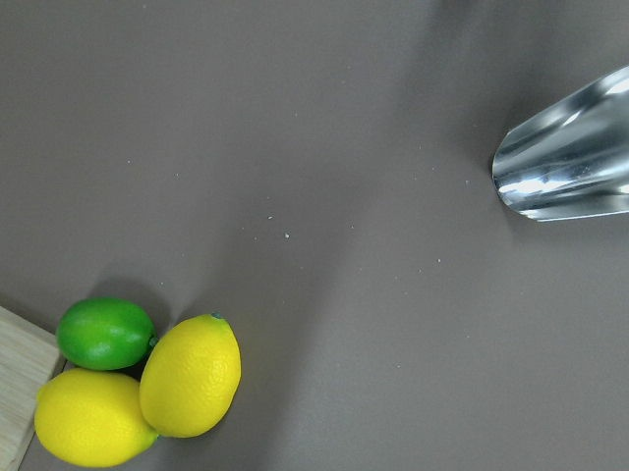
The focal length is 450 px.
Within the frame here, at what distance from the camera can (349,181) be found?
35.2 cm

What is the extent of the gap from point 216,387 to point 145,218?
146mm

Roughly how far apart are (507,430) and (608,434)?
0.074 meters

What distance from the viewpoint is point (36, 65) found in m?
0.374

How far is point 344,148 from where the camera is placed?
1.155ft

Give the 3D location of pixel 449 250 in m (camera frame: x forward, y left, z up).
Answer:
(0.345, -0.102, -0.013)

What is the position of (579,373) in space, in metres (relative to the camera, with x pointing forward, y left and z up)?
(0.338, -0.196, -0.104)

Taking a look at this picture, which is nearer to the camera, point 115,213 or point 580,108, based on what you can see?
point 580,108

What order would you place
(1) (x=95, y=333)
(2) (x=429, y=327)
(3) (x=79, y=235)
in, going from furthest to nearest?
(3) (x=79, y=235)
(2) (x=429, y=327)
(1) (x=95, y=333)

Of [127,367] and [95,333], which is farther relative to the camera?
[127,367]

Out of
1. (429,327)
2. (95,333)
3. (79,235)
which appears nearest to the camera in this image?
(95,333)

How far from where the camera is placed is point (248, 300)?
1.176 feet

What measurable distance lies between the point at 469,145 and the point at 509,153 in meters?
0.029

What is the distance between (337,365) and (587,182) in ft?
0.744

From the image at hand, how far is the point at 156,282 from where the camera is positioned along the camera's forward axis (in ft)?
1.196

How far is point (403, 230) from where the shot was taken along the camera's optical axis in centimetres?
34.8

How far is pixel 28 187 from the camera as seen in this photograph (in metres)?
0.374

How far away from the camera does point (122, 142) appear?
36.7 centimetres

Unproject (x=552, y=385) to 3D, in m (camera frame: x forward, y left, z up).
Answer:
(0.339, -0.177, -0.113)

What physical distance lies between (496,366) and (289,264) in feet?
0.575

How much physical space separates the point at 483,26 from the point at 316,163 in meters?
0.162

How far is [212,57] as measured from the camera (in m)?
0.361
